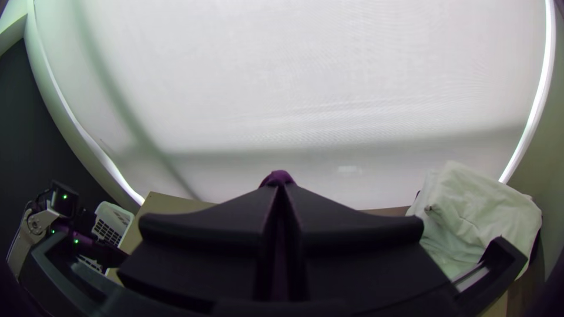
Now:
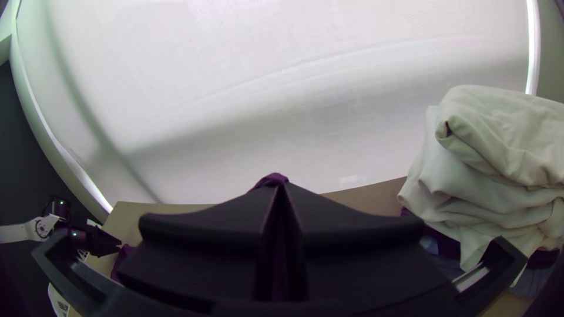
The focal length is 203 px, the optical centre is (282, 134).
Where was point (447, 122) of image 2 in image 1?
[431, 209]
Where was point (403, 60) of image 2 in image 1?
[422, 130]
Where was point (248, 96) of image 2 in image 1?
[304, 138]
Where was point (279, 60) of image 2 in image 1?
[336, 119]
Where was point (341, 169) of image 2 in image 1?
[358, 193]
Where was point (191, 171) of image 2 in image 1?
[236, 178]
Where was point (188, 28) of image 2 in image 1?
[264, 78]
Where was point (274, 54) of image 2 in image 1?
[332, 115]
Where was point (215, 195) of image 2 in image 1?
hidden
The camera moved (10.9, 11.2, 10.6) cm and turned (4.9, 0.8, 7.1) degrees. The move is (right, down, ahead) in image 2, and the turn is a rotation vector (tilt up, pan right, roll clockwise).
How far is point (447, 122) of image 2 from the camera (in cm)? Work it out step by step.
Match in image 1: (431, 209)
Lens distortion: too large to triangulate
Depth by eye ≈ 11.5 cm
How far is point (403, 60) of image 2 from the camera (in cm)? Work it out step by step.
Match in image 1: (422, 130)
Lens distortion: too large to triangulate
Depth by eye ≈ 28.8 cm
